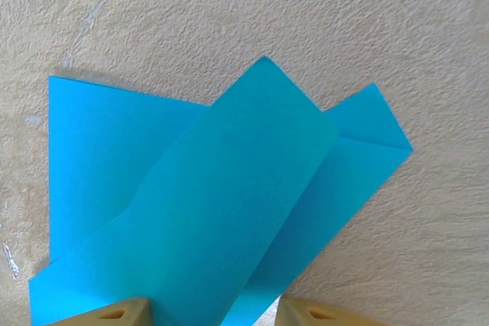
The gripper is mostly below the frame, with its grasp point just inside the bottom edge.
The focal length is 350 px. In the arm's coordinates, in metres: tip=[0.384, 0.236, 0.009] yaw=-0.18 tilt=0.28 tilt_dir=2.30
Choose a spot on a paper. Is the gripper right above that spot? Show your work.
Paper: at (130, 152)
Where the gripper would land: (219, 312)
Offset right in the image ≈ -0.021 m
Offset up in the image ≈ 0.043 m
Image right, in the arm's axes = (cos(yaw), sin(yaw)) = (cos(-0.18), sin(-0.18)) = (0.984, -0.179)
Image up, in the arm's axes = (-sin(yaw), cos(yaw)) = (0.179, 0.984)
Move = offset right · image right + offset up · image up = -0.021 · (0.984, -0.179) + 0.043 · (0.179, 0.984) = (-0.013, 0.046) m
Target = tip + move = (0.384, 0.236) + (-0.013, 0.046) = (0.371, 0.282) m
Distance to move = √((-0.013)² + 0.046²) = 0.048 m
Lined up (within 0.02 m)? 0.048 ≥ 0.02, so no
